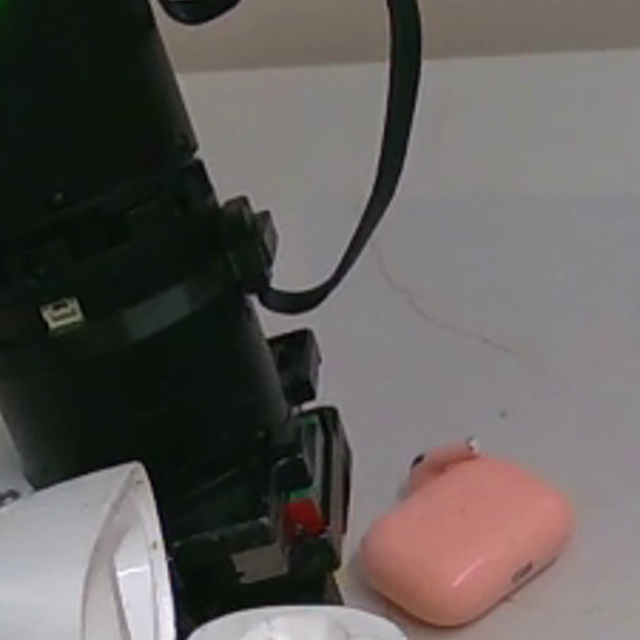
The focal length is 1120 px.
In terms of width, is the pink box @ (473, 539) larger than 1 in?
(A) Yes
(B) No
A
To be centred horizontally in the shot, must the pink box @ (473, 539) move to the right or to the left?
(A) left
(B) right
A
